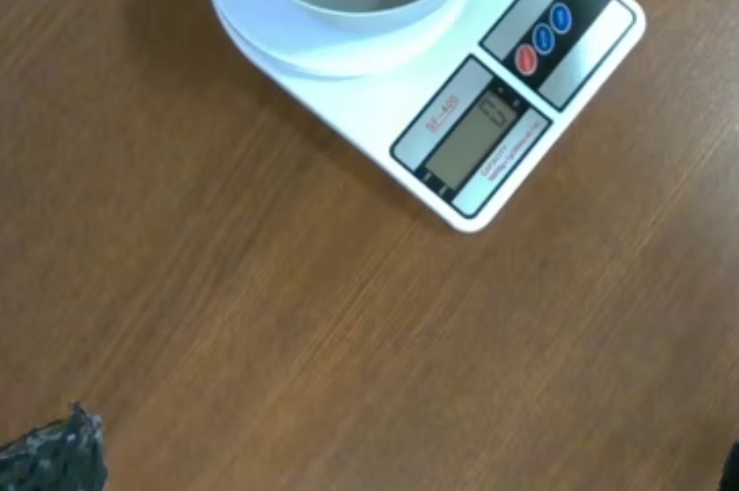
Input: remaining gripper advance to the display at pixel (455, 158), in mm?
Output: 249 mm
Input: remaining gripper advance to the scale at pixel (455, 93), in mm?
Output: 266 mm
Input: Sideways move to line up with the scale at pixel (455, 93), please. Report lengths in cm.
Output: 1.7 cm to the right
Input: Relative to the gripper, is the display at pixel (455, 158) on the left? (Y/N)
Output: N
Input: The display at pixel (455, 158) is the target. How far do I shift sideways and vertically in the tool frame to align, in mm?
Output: 17 mm to the right; 45 mm down
